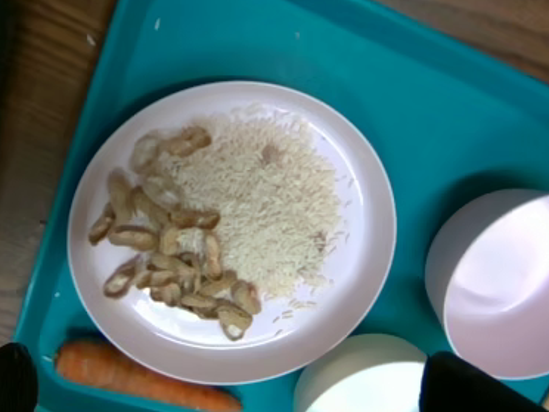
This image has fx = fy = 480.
[INFO] the point at (534, 313) range from camera (mm): 333
[INFO] 3D distance between the point at (176, 328) and the point at (217, 64) (mm): 161
[INFO] the point at (467, 98) depth (from camera) (mm): 291
[INFO] line length the point at (534, 242) to the point at (467, 98) (mm): 110
